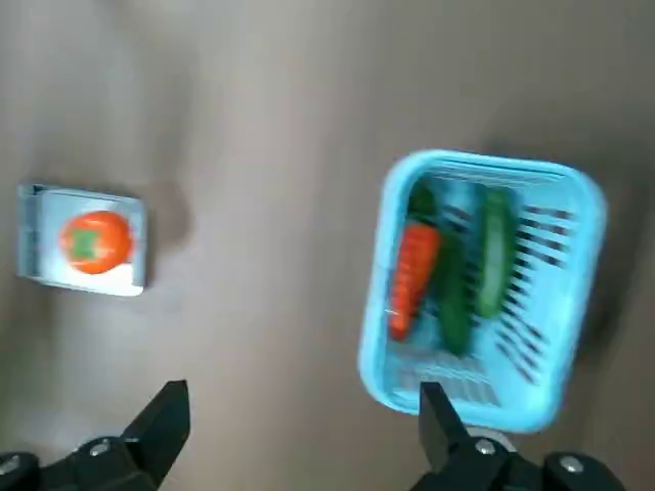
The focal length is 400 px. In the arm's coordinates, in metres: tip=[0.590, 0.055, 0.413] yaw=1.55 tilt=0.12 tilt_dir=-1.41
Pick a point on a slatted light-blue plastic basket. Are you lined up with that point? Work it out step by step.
Slatted light-blue plastic basket: at (506, 388)
Going straight down, the gripper lands at: (359, 246)
Offset right in the image ≈ 0.174 m
Offset up in the image ≈ -0.147 m
Image right, in the arm's axes = (cos(yaw), sin(yaw)) = (cos(1.55), sin(1.55)) = (0.021, 1.000)
Image up, in the arm's axes = (-sin(yaw), cos(yaw)) = (-1.000, 0.021)
Move = offset right × image right + offset up × image up = 0.174 × (0.021, 1.000) + (-0.147) × (-1.000, 0.021) = (0.151, 0.171) m
Target = tip + move = (0.590, 0.055) + (0.151, 0.171) = (0.741, 0.226) m
Distance to move = √(0.151² + 0.171²) = 0.228 m
Lined up (within 0.02 m)? 0.228 ≥ 0.02, so no
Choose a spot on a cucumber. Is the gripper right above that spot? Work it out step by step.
Cucumber: at (496, 220)
Going straight down, the gripper lands at: (359, 246)
Offset right in the image ≈ 0.173 m
Offset up in the image ≈ 0.040 m
Image right, in the arm's axes = (cos(yaw), sin(yaw)) = (cos(1.55), sin(1.55)) = (0.021, 1.000)
Image up, in the arm's axes = (-sin(yaw), cos(yaw)) = (-1.000, 0.021)
Move = offset right × image right + offset up × image up = 0.173 × (0.021, 1.000) + 0.040 × (-1.000, 0.021) = (-0.036, 0.174) m
Target = tip + move = (0.590, 0.055) + (-0.036, 0.174) = (0.554, 0.229) m
Distance to move = √((-0.036)² + 0.174²) = 0.178 m
Lined up (within 0.02 m)? 0.178 ≥ 0.02, so no
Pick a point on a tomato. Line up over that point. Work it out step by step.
Tomato: at (96, 239)
Going straight down, the gripper lands at: (359, 246)
Offset right in the image ≈ -0.322 m
Offset up in the image ≈ 0.018 m
Image right, in the arm's axes = (cos(yaw), sin(yaw)) = (cos(1.55), sin(1.55)) = (0.021, 1.000)
Image up, in the arm's axes = (-sin(yaw), cos(yaw)) = (-1.000, 0.021)
Move = offset right × image right + offset up × image up = -0.322 × (0.021, 1.000) + 0.018 × (-1.000, 0.021) = (-0.025, -0.322) m
Target = tip + move = (0.590, 0.055) + (-0.025, -0.322) = (0.565, -0.267) m
Distance to move = √((-0.025)² + (-0.322)²) = 0.323 m
Lined up to begin with (within 0.02 m)? 0.323 ≥ 0.02, so no
